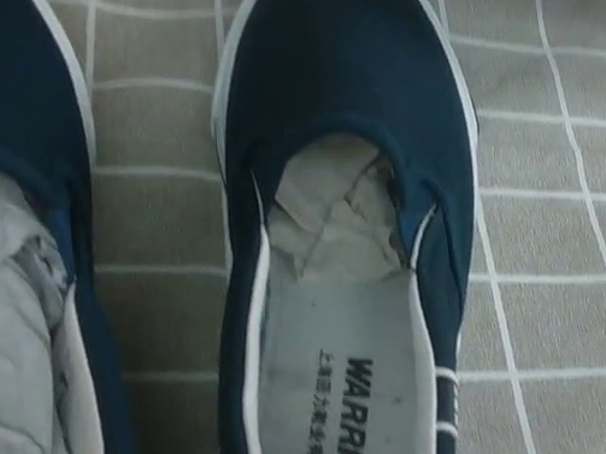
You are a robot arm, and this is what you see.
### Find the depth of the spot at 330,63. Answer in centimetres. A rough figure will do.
roughly 33 centimetres

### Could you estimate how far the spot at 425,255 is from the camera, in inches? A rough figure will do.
roughly 12 inches

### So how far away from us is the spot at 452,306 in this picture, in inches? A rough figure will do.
roughly 12 inches

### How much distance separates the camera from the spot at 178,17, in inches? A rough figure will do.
roughly 17 inches

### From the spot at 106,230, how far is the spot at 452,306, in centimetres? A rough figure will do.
roughly 12 centimetres

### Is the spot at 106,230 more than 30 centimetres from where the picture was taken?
yes

